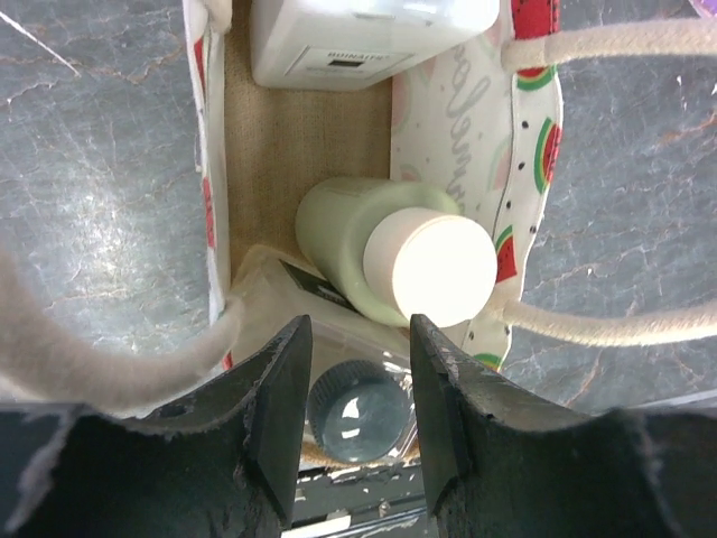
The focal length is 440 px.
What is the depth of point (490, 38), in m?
0.199
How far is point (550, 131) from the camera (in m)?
0.182
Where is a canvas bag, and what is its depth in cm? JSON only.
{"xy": [270, 142], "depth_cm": 28.6}
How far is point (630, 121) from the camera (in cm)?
38.0
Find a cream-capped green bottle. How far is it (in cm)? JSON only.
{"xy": [394, 246], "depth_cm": 17.1}
